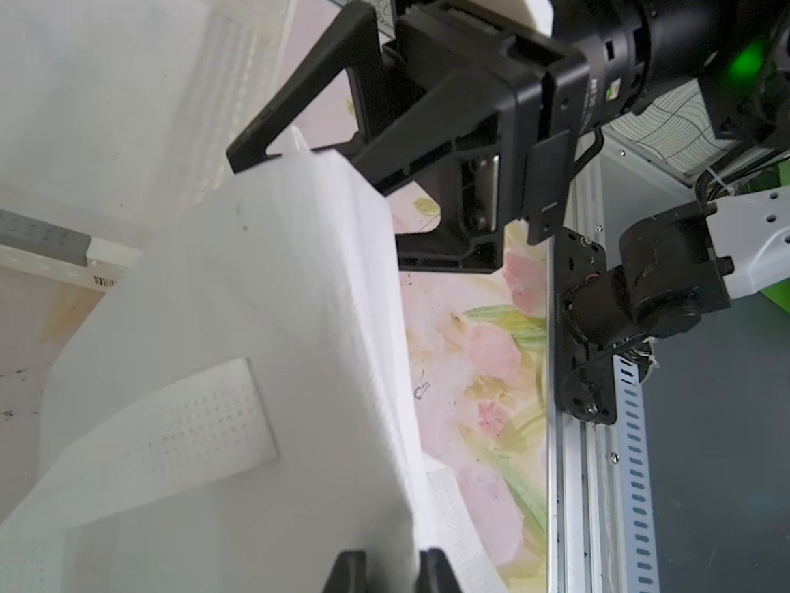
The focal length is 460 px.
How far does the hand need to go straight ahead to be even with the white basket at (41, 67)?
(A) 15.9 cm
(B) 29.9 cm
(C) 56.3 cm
(B) 29.9 cm
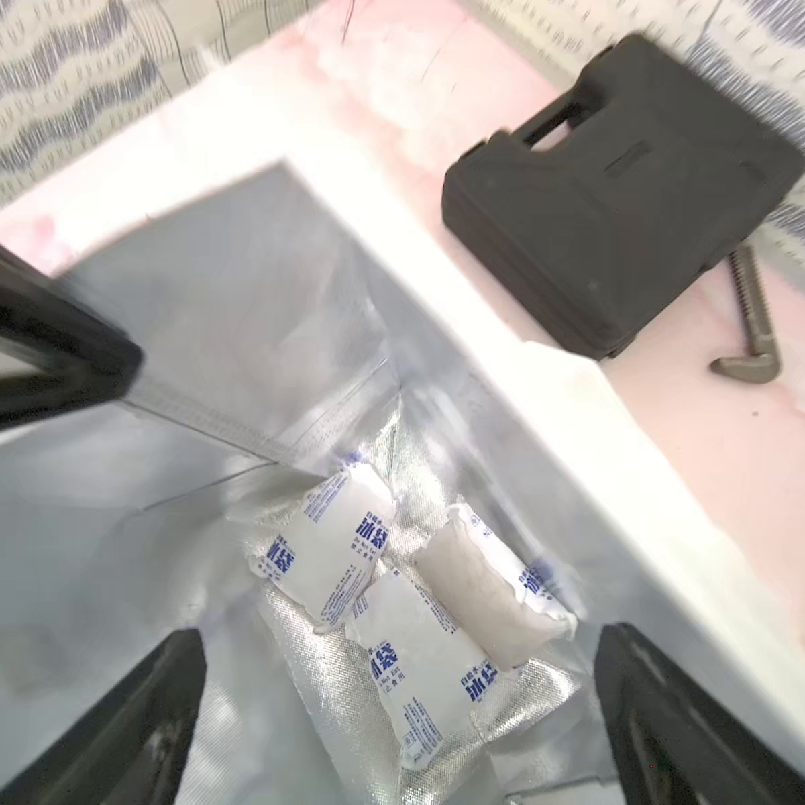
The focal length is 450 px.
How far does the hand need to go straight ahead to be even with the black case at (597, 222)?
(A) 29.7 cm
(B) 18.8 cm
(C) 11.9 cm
(A) 29.7 cm
